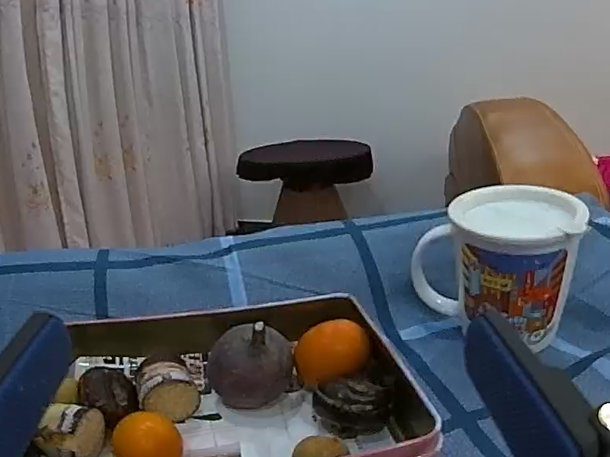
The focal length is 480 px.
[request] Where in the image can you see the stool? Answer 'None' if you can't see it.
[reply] (x=306, y=175)
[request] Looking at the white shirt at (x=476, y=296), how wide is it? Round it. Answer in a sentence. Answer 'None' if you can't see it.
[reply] None
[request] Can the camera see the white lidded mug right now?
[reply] Yep.
